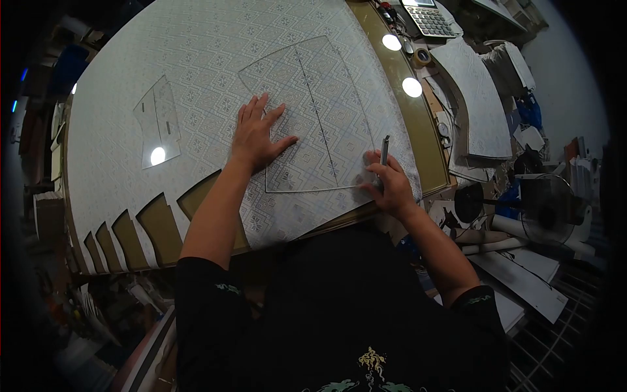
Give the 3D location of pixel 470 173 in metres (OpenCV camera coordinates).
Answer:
(0.468, -0.050, 0.445)

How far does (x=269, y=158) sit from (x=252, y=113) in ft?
0.349

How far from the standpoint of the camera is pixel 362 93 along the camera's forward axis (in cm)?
42.2

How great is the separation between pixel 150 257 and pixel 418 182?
30.44 inches

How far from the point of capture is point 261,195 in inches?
17.16

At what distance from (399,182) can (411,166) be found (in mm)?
92

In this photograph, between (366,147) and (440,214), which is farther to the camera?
(440,214)

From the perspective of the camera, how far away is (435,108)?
1.463 feet

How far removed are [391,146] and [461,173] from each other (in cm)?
24.1

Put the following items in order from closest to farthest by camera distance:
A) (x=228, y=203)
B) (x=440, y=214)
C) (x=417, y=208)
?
(x=228, y=203) < (x=417, y=208) < (x=440, y=214)

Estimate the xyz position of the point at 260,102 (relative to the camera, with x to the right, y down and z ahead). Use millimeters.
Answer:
(-111, -196, 404)

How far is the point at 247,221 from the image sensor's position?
0.436 m

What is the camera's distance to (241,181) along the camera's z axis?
363 millimetres

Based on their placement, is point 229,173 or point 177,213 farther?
point 177,213

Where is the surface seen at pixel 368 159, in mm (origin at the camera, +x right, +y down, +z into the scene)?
(127, -69, 423)

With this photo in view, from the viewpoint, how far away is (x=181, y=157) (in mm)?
428

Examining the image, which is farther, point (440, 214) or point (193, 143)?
point (440, 214)

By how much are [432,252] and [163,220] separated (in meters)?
0.655

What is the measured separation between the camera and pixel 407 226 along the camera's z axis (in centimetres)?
38.2

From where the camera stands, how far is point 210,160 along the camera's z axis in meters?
0.435

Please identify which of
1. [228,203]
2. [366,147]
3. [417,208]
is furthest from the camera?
[366,147]

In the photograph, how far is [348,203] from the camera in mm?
436

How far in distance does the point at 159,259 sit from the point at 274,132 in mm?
505
